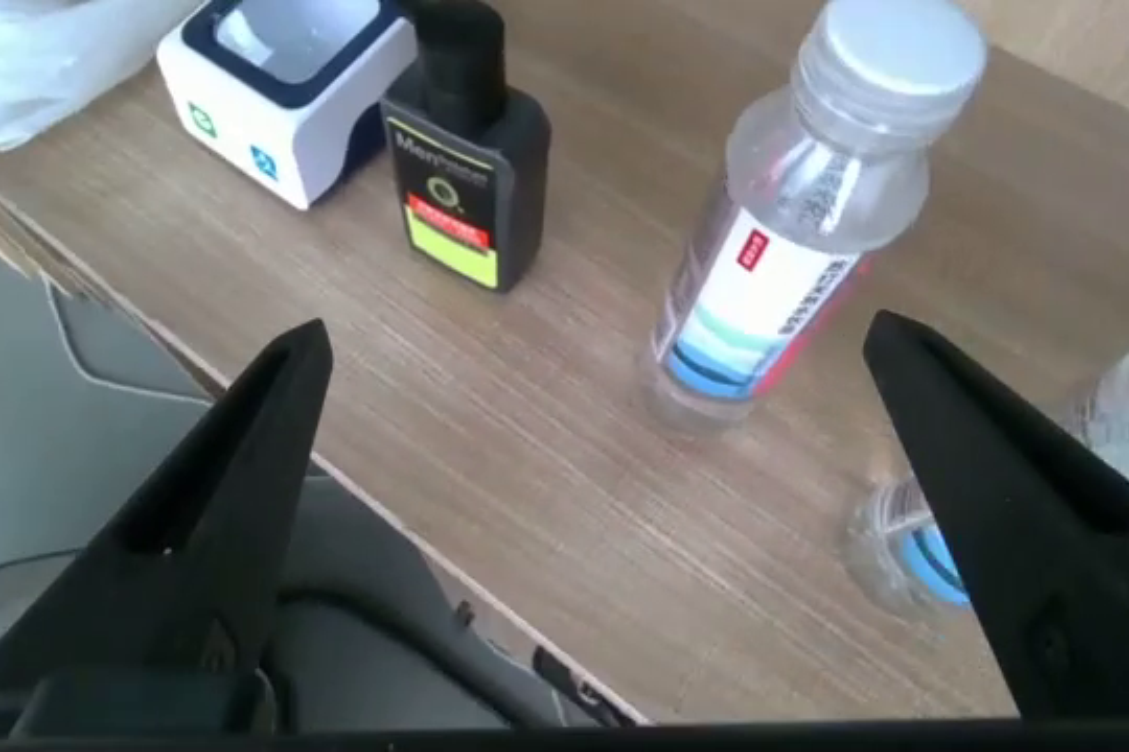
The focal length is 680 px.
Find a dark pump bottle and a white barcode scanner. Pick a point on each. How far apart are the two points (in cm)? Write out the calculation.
Dark pump bottle: pixel (467, 126), depth ~ 26.8 cm
White barcode scanner: pixel (281, 65), depth ~ 33.2 cm
Difference across the image ~ 11.1 cm
Depth difference = 33.2 - 26.8 = 6.4 cm
Total distance = sqrt(difference across the image**2 + depth difference**2) = sqrt(11.1**2 + 6.4**2) = 12.8 cm
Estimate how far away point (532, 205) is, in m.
0.31
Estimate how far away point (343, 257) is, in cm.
35.4
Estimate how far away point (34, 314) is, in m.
1.04
